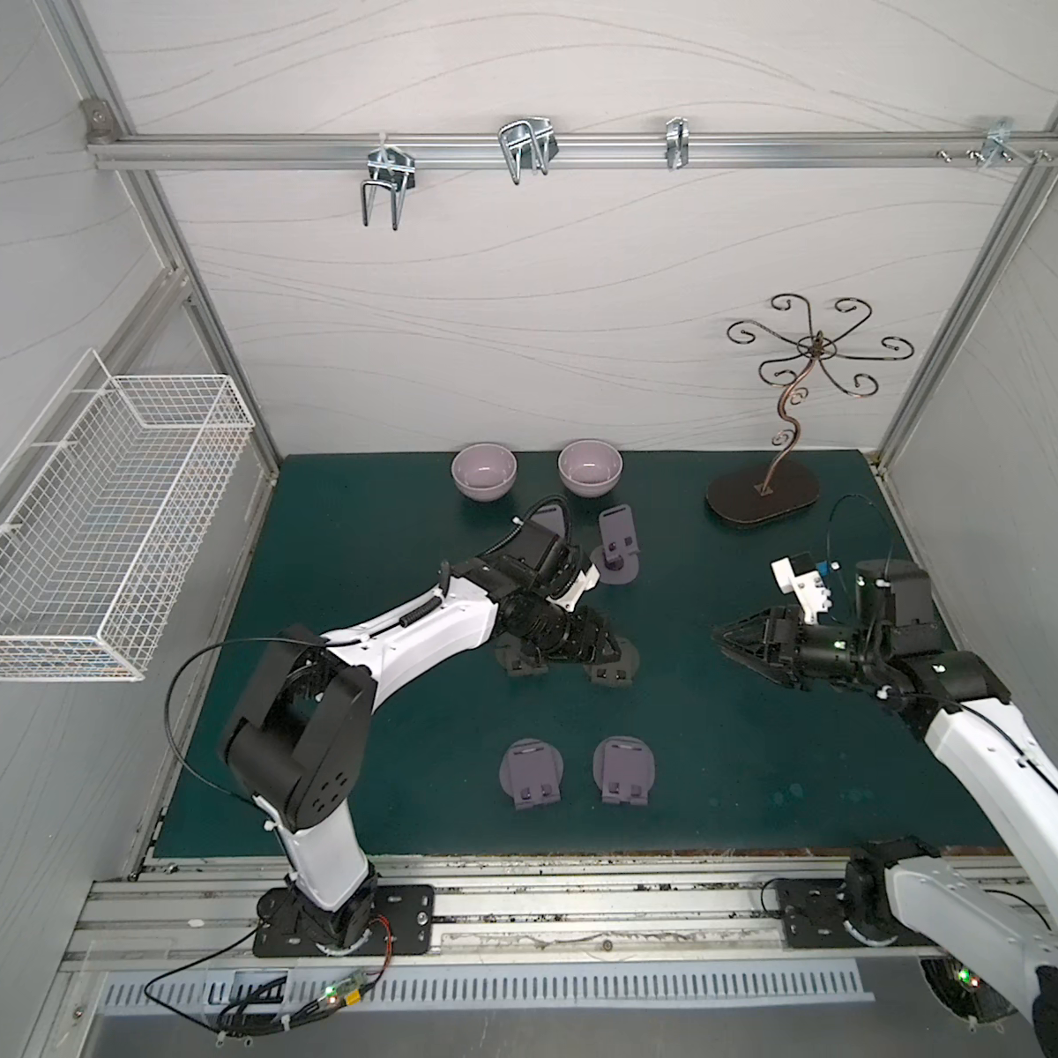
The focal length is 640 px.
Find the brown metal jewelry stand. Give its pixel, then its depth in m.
(762, 494), 1.172 m
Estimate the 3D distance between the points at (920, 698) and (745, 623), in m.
0.198
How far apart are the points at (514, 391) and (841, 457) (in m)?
0.650
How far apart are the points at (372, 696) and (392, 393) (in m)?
0.774
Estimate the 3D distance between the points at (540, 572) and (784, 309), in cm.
59.4
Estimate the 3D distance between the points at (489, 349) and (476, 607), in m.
0.596
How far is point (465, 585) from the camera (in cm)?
64.9
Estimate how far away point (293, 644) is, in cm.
49.0
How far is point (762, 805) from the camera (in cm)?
83.8
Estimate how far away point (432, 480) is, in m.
1.146
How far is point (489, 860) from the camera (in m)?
0.812
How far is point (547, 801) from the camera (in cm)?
82.4
